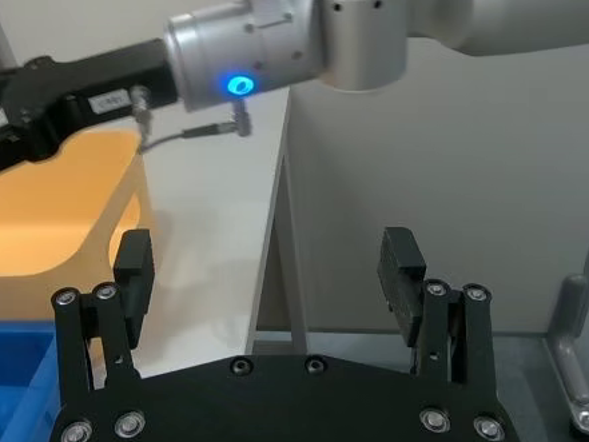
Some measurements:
Q1. From the camera, how far is the spot at pixel (102, 238), in centimetres? Round it.
A1. 39 centimeters

Q2. From the camera, how far is the spot at pixel (574, 419), in centimetres? Round it.
A2. 110 centimeters

Q3. From the camera, how far is the spot at pixel (339, 142), in centimetres? Round it.
A3. 90 centimeters

Q4. From the camera, how far is the spot at pixel (478, 253), in centimetres? Round it.
A4. 105 centimeters

Q5. From the camera, how far is the spot at pixel (466, 160), in centimetres? Round it.
A5. 92 centimeters

Q6. From the camera, how far is the spot at pixel (538, 130), in centimetres? Round it.
A6. 88 centimeters

Q7. What distance separates the spot at pixel (339, 367) from the camera, in centimetres? Round it.
A7. 12 centimeters

Q8. Report the point-to-point distance between the spot at pixel (574, 419) and the spot at pixel (538, 130). Use centimetres. Round it.
A8. 60 centimeters

